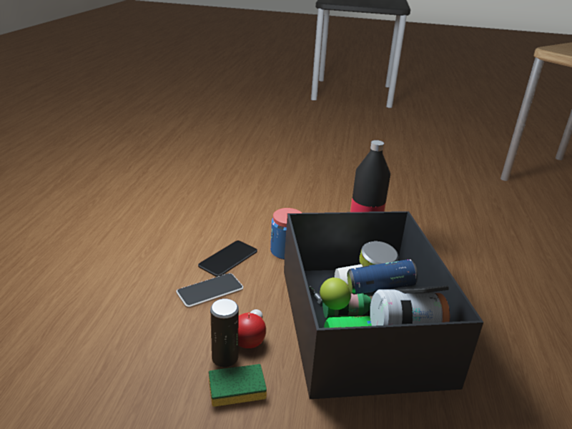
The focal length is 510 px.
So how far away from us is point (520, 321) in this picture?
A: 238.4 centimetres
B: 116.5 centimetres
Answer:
B
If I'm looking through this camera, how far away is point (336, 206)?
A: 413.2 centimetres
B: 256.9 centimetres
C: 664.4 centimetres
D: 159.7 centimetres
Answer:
D
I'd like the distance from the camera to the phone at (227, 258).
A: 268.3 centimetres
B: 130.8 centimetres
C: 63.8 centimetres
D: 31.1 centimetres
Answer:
B
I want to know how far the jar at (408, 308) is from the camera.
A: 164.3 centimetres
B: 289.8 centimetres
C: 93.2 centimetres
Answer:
C
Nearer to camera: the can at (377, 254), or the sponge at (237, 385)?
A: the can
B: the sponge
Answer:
B
